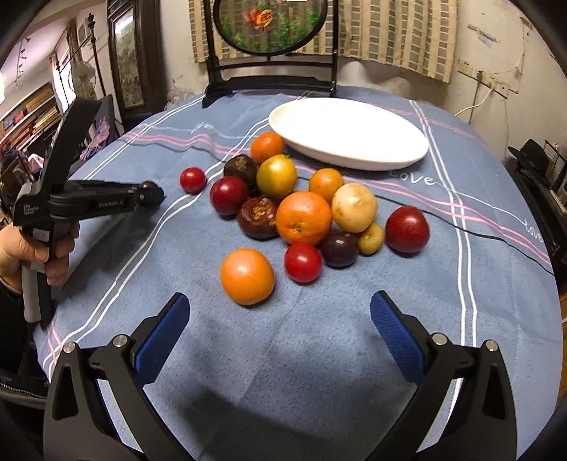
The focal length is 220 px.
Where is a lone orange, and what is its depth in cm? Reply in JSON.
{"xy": [247, 276], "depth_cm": 13.5}
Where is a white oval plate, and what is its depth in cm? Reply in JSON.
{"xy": [349, 133], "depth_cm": 32.5}
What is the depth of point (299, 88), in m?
0.475
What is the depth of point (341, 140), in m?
0.305
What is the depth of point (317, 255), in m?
0.155
